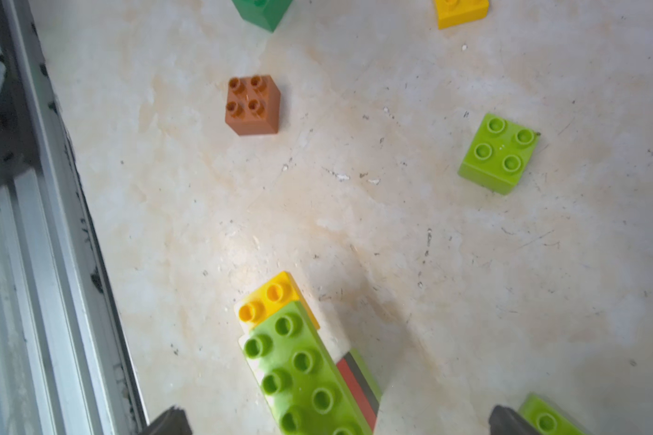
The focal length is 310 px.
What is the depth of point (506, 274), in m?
0.184
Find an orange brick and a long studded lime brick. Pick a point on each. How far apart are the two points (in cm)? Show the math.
Orange brick: pixel (254, 95), depth ≈ 21.9 cm
Long studded lime brick: pixel (316, 412), depth ≈ 12.9 cm
Difference in the image plane ≈ 16.7 cm
Depth difference = 21.9 - 12.9 = 9.0 cm
Total distance = √(difference in the image plane² + depth difference²) = √(16.7² + 9.0²) = 19.0 cm
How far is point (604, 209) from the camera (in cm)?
17.8
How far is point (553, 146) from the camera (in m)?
0.189
